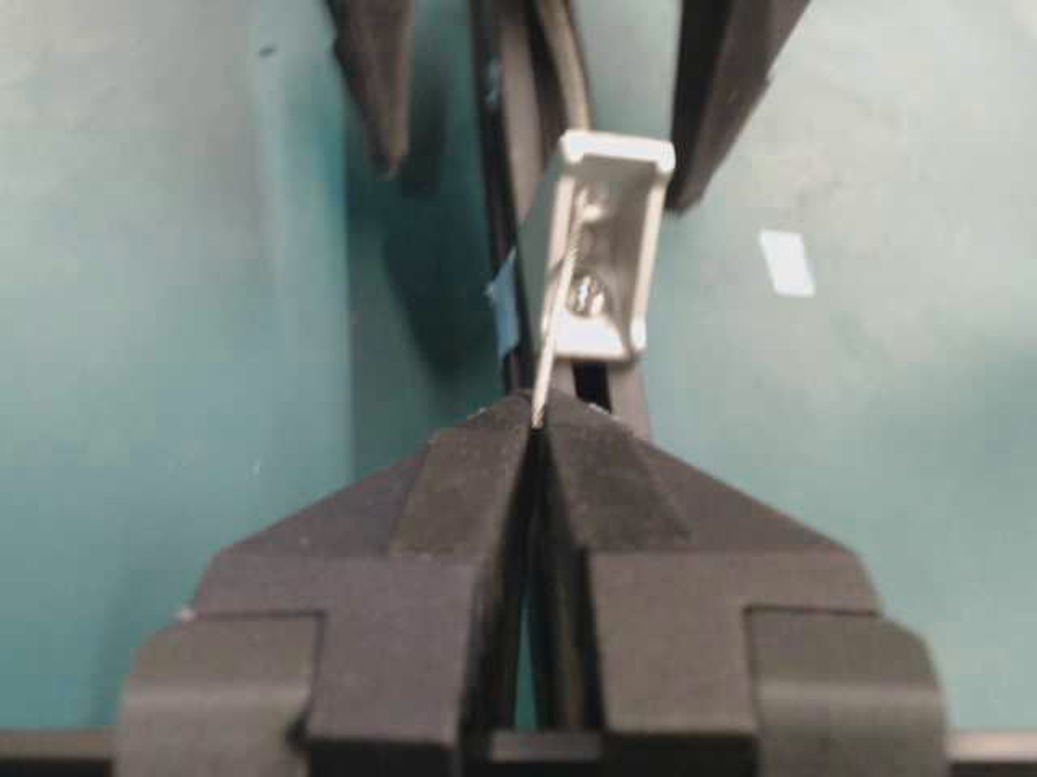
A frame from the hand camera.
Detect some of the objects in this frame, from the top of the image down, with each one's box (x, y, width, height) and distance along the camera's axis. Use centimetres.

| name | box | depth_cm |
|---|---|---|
| white paper piece | [758, 230, 57, 68] | 25.4 |
| blue tape piece | [486, 248, 34, 111] | 19.8 |

